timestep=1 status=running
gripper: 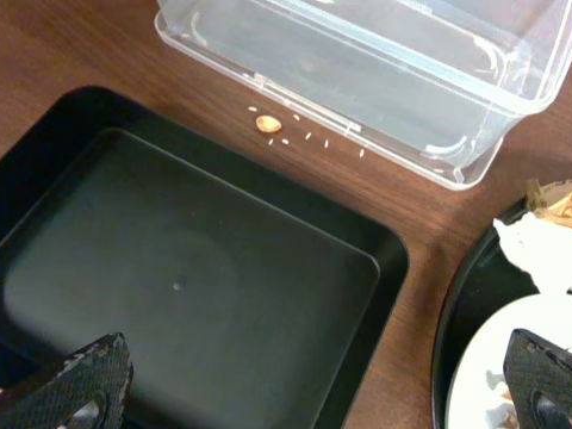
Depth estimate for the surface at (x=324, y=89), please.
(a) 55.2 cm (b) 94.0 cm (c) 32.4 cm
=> c
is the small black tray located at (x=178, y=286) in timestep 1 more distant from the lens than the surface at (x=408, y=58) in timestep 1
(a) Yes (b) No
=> a
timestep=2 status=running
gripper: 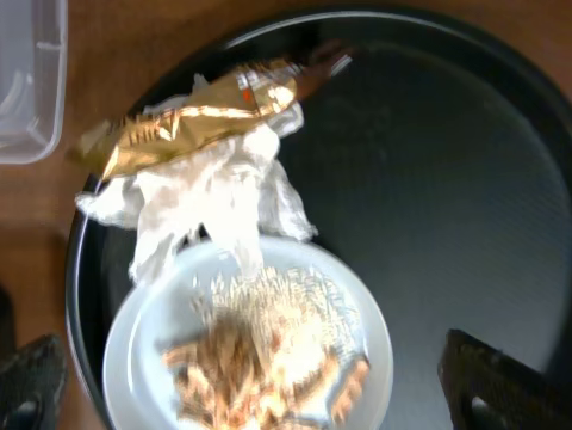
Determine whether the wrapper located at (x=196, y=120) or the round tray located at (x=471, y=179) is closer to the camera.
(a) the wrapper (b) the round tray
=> a
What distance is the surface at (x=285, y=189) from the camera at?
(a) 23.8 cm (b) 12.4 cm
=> a
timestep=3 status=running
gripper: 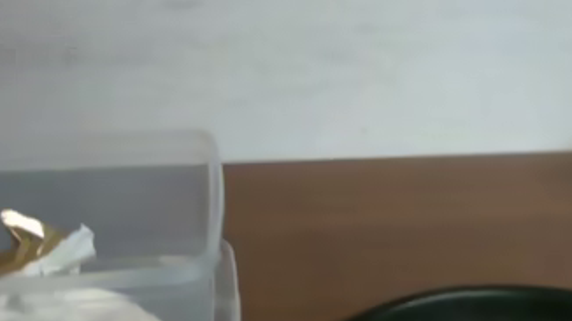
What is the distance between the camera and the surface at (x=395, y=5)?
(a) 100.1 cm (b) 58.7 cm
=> b
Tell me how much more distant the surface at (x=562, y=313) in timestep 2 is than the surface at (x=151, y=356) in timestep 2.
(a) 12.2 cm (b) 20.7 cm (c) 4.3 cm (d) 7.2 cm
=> c
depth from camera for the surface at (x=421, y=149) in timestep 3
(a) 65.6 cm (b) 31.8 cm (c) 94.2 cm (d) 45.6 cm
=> a
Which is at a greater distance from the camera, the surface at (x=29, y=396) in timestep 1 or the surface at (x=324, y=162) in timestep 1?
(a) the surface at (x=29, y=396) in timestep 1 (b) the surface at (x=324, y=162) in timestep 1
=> b
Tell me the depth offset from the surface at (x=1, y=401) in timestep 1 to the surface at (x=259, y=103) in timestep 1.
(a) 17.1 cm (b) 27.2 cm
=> b
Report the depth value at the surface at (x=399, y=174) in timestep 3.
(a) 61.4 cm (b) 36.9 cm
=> a
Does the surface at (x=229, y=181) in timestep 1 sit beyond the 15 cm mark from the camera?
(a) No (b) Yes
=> b
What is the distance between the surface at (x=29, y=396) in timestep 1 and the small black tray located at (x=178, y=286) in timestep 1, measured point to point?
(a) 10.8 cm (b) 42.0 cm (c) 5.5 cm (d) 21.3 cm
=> d
